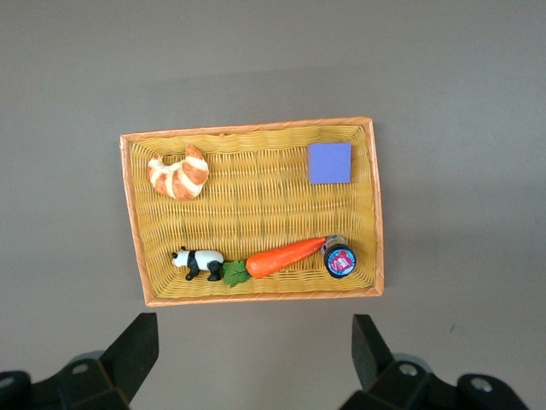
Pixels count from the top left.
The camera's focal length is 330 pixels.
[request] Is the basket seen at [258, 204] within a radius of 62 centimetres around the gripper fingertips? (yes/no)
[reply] Yes
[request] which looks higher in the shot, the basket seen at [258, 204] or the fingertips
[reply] The basket seen at [258, 204]
